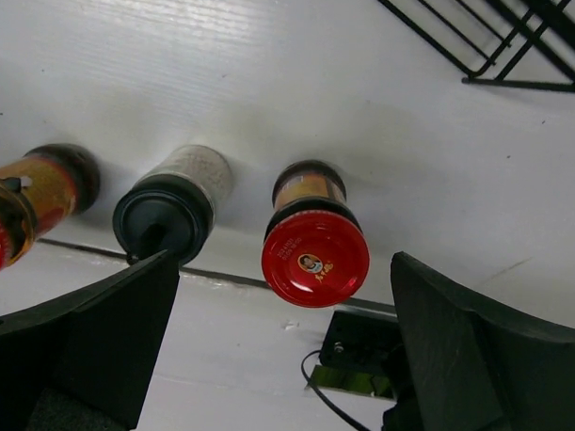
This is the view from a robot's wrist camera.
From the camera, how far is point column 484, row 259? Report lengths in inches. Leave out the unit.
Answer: 14.6
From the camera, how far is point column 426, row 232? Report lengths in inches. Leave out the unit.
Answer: 14.2
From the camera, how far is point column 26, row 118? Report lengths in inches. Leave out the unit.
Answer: 12.8
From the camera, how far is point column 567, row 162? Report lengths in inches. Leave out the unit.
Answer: 13.0
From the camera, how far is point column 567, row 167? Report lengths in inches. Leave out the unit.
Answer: 13.0
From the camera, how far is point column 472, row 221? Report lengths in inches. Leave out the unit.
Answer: 13.9
